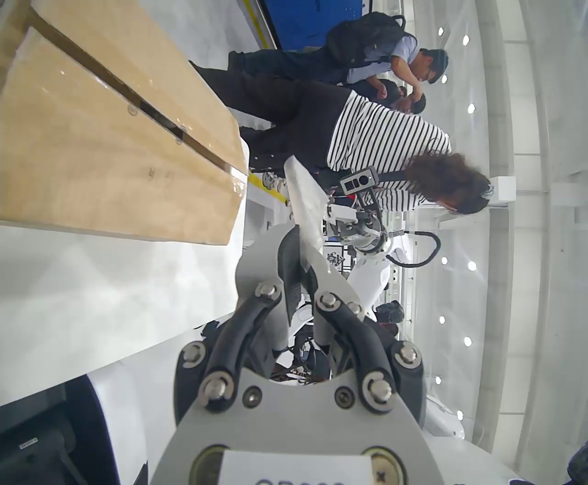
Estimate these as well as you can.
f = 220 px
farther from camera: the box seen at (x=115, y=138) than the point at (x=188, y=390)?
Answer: yes
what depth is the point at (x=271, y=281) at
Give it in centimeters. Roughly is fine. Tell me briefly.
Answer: Looks like 9 centimeters.
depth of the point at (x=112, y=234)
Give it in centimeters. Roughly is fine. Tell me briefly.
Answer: Around 21 centimeters.
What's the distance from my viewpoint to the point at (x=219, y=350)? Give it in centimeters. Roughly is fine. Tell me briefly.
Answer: I'd estimate 7 centimeters.
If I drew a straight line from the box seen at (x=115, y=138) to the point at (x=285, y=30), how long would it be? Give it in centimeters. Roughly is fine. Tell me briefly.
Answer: I get 294 centimeters.
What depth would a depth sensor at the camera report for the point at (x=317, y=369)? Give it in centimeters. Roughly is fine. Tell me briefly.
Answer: About 283 centimeters from the camera.
